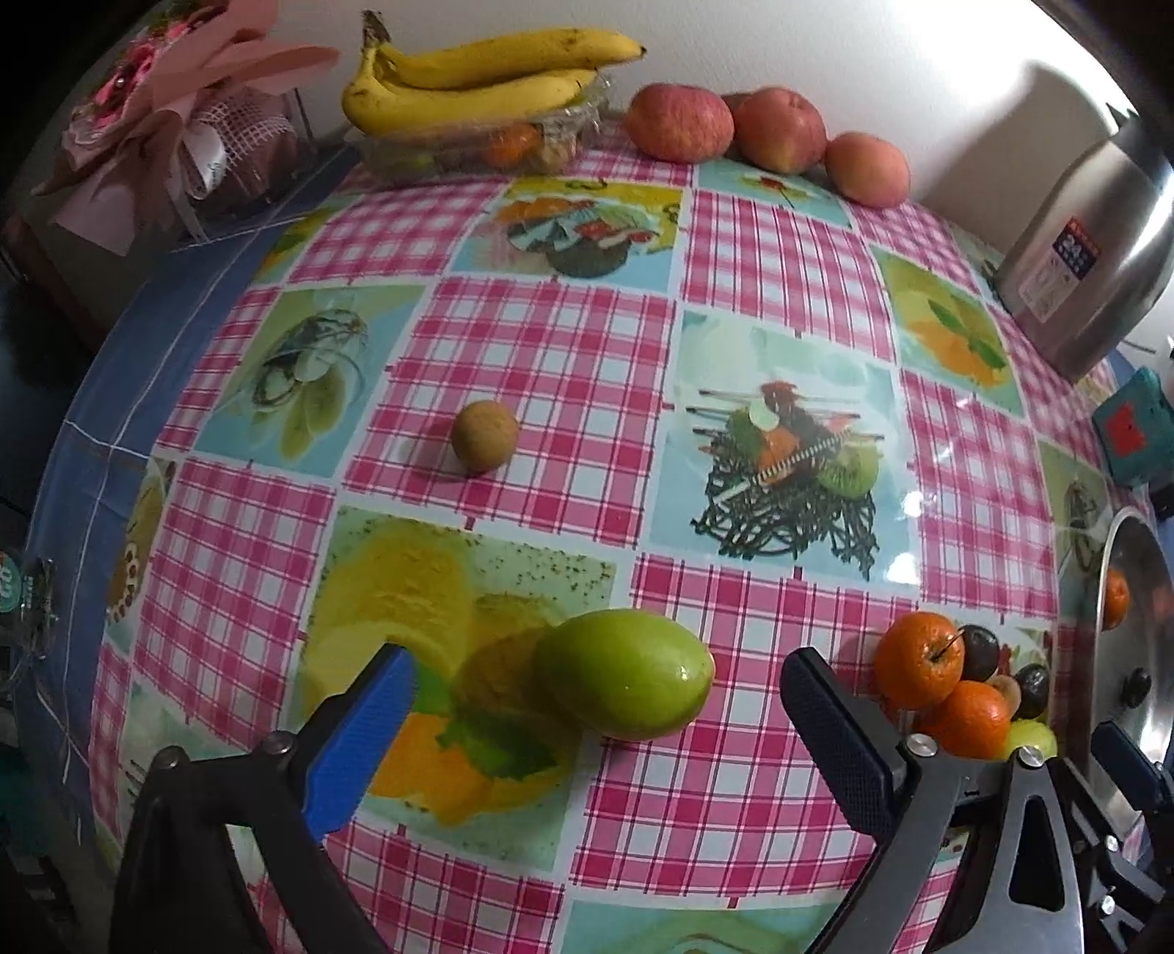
Q1. Sorting by position in the frame with the highest in the image listed first, which of the green fruit seen at (629,674) or the small brown fruit seen at (483,439) comes first?
A1. the small brown fruit

Q2. If a scanner read this picture from top to bottom, which of the small brown fruit seen at (483,439) or the green fruit seen at (629,674) would get scanned last?
A2. the green fruit

